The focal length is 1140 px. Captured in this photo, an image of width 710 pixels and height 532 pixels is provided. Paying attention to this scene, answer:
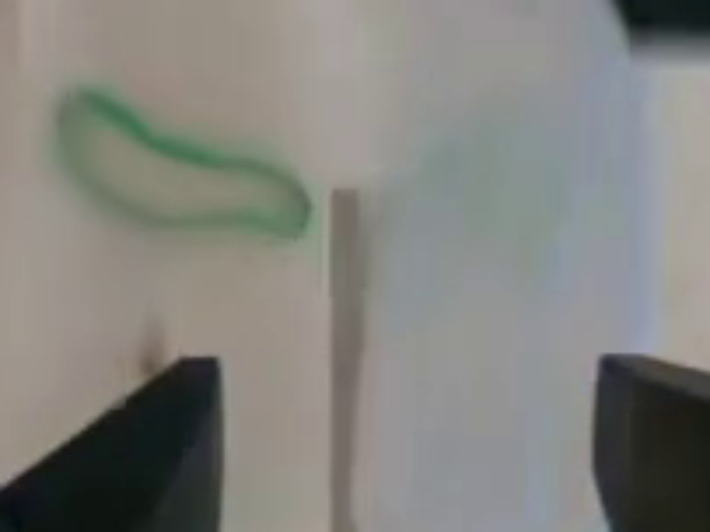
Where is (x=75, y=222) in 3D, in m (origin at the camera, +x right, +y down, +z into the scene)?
(-0.077, -0.012, 0.308)

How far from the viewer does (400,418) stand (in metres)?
0.33

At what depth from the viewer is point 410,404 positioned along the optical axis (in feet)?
1.08

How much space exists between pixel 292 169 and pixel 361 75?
37 millimetres

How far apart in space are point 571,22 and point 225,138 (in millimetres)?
119

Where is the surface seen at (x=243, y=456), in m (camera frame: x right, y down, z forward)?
(-0.031, 0.052, 0.315)

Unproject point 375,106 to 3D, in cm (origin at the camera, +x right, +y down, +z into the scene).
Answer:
(0.6, -4.8, 33.7)

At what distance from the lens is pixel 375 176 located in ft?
1.10

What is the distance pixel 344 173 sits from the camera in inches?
13.07

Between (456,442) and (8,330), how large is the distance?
0.428ft

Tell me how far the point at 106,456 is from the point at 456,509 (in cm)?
26.1

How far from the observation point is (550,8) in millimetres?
357

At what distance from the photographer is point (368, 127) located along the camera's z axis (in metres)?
0.34

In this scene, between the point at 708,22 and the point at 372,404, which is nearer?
the point at 708,22

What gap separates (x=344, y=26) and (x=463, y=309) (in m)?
0.09

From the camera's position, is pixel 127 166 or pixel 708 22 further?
pixel 127 166

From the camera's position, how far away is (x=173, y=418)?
0.09 metres

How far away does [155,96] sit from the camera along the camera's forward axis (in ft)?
1.04

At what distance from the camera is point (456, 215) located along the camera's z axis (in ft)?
1.12

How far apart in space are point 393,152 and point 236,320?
0.07 m
